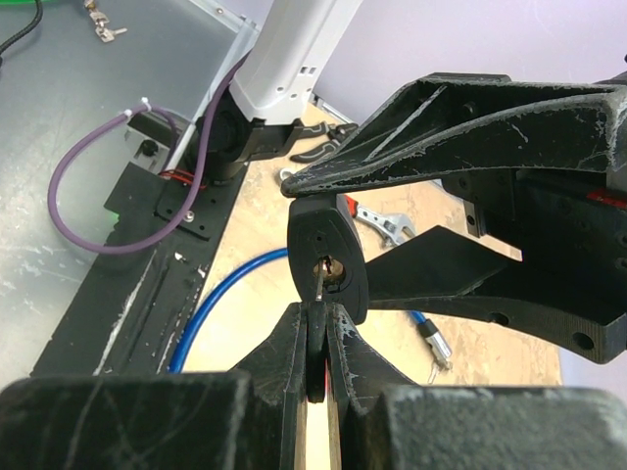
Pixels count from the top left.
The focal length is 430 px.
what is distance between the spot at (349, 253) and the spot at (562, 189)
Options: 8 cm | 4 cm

8 cm

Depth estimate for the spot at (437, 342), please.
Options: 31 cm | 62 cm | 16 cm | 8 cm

62 cm

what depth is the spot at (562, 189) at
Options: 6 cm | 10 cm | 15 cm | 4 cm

15 cm

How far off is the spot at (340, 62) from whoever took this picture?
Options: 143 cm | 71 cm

71 cm

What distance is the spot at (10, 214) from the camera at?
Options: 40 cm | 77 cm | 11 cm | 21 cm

40 cm

